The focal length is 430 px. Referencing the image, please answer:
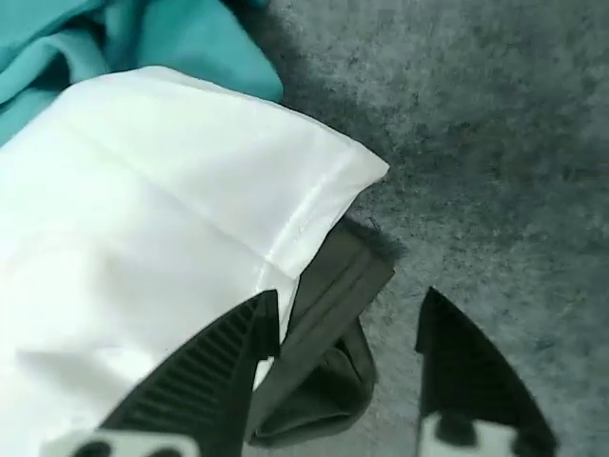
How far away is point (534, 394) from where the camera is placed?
0.20m

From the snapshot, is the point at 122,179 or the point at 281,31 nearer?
the point at 122,179

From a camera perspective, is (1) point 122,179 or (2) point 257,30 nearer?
(1) point 122,179

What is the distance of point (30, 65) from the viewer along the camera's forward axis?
0.685 ft

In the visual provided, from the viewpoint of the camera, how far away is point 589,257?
0.638 ft

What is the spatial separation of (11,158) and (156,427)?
15.5 cm

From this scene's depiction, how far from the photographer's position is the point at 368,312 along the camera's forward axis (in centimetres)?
21.2

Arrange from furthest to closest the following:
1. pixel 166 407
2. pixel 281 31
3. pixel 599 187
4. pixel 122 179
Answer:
pixel 281 31
pixel 599 187
pixel 122 179
pixel 166 407

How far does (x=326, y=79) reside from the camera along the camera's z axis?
21.2cm

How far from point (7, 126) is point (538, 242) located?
0.858ft

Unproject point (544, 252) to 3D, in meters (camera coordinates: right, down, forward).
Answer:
(0.110, 0.011, 0.198)

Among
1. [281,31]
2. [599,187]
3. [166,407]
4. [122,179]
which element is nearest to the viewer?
[166,407]

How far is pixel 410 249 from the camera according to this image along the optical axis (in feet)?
0.68

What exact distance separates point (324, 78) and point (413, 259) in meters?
0.10

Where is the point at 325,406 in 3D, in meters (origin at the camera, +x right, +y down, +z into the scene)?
(0.010, 0.084, 0.203)

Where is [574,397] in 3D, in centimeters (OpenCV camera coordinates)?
(12.4, 7.8, 19.8)

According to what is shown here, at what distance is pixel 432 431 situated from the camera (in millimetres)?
75

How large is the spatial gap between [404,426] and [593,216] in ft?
0.43

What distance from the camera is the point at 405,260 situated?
20.9 centimetres

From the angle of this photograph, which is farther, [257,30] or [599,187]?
[257,30]

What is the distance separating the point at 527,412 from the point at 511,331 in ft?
0.44

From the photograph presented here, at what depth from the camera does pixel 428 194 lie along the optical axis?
204mm
